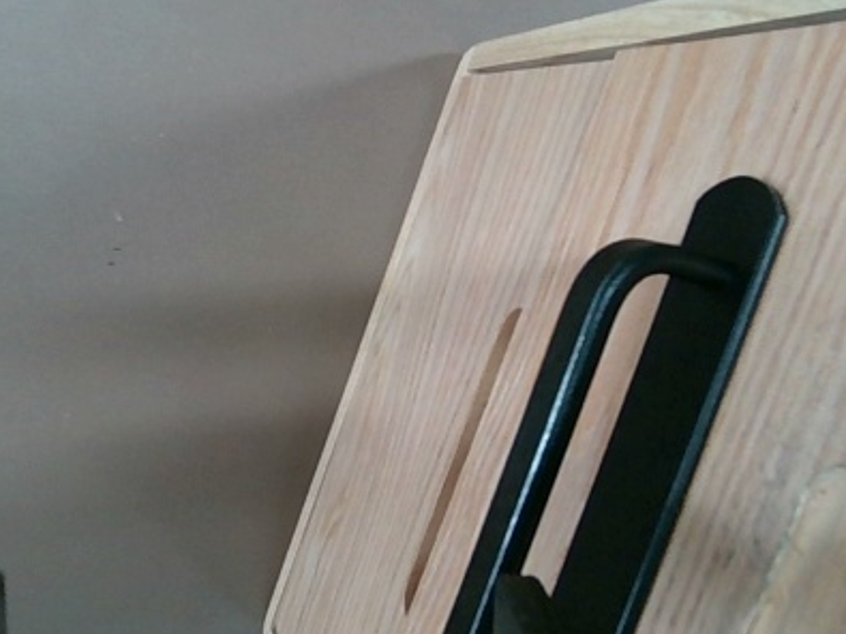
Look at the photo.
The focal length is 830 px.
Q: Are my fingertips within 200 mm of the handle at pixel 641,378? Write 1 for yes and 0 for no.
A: 1
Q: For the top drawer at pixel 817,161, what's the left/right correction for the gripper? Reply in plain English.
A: With respect to the gripper tips, the lateral displacement of the top drawer at pixel 817,161 is 0.122 m right.
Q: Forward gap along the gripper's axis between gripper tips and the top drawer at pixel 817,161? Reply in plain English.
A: Only counting the approach direction, the top drawer at pixel 817,161 is forward of the fingertip plane by 0.025 m.
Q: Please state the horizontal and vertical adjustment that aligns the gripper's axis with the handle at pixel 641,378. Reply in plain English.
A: To line the gripper up with the handle at pixel 641,378 in its own frame, it should move 0.093 m right and 0.023 m up.
